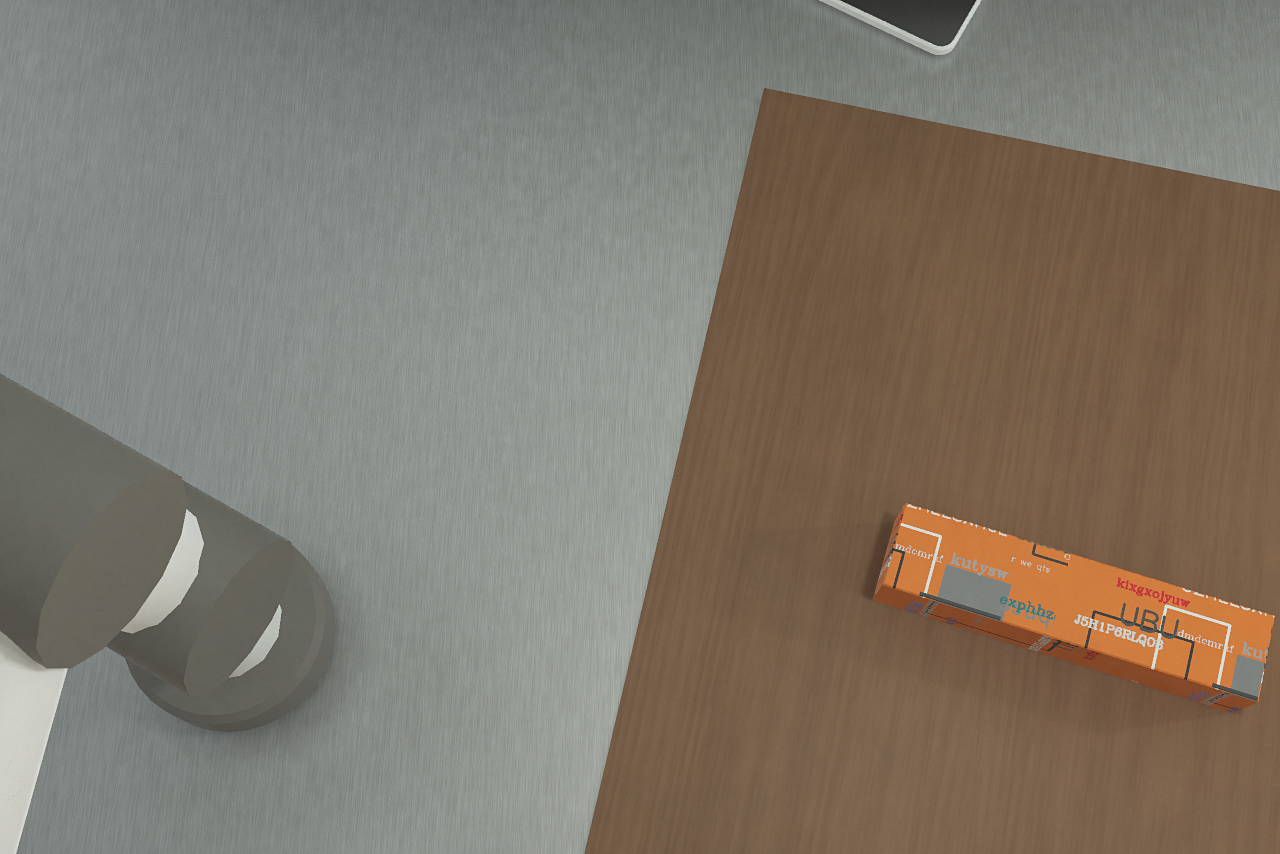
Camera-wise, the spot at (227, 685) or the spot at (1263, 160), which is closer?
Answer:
spot at (227, 685)
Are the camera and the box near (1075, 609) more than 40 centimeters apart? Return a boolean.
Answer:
True
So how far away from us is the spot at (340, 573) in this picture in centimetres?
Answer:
84.0
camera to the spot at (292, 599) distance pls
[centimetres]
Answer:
79.9
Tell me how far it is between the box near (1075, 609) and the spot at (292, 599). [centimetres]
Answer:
40.7
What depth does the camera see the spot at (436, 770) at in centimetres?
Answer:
80.5
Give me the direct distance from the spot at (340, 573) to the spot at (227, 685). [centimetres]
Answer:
8.9
